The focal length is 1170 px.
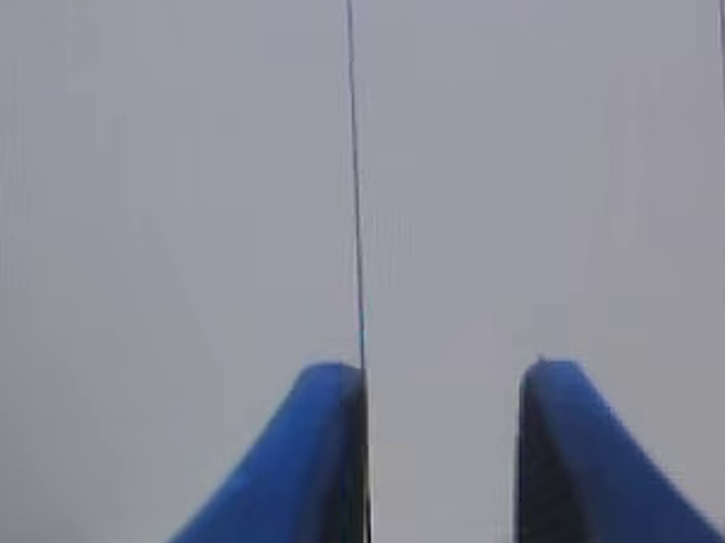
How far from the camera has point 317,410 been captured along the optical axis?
0.11 m

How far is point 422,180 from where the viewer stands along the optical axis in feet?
3.66

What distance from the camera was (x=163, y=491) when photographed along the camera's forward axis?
3.870ft

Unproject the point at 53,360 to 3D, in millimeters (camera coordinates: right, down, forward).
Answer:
(-292, 82, 1152)

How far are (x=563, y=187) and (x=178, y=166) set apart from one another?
1.201 ft

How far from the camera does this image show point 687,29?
3.533 feet

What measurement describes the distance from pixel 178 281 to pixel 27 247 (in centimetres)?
14.4

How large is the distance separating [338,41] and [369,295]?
244 millimetres

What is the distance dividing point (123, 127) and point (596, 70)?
17.72 inches

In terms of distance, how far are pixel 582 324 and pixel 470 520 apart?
0.23 meters

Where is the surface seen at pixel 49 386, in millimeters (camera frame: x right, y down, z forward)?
(-297, 107, 1157)

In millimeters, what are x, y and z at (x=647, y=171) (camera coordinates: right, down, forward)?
(270, -95, 1103)

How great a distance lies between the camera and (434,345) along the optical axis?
1.15m

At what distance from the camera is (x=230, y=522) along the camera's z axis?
91 mm

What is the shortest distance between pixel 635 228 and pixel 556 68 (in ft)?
0.56

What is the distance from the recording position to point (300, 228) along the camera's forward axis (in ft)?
3.70

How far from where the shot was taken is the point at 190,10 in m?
1.09

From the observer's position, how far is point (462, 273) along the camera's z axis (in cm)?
113.3
